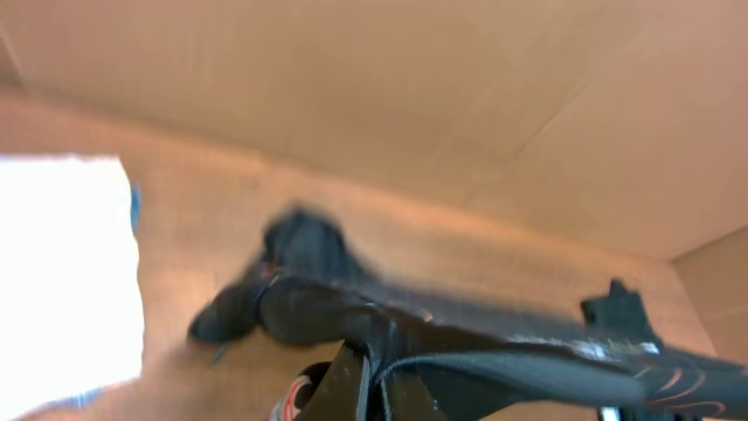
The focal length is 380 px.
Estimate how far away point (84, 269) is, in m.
0.413
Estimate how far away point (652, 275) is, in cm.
97.9
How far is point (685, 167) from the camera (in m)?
0.720
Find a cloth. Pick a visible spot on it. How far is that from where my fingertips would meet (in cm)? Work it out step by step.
Where the fingertips would meet: at (371, 346), depth ≈ 9.5 cm
Cloth: at (71, 308), depth ≈ 39.1 cm
Ahead = object depth - fingertip depth = 39.1 - 9.5 = 29.6 cm
Right of the fingertips ≈ -31.6 cm
Down from the fingertips ≈ 6.7 cm
Total distance = √(ahead² + right² + down²) = √(29.6² + (-31.6)² + 6.7²) = 43.8 cm
